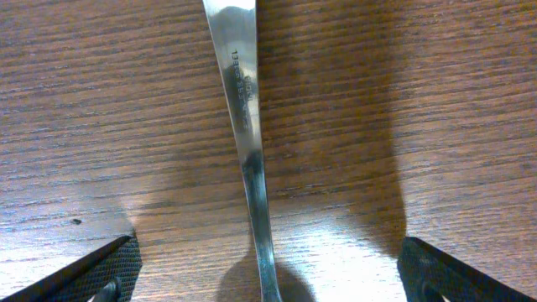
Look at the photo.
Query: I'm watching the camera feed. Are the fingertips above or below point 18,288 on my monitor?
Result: above
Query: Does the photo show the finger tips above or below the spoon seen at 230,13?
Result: below
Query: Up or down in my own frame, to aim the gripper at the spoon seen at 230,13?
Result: up
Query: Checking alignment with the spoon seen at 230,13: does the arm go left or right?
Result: left
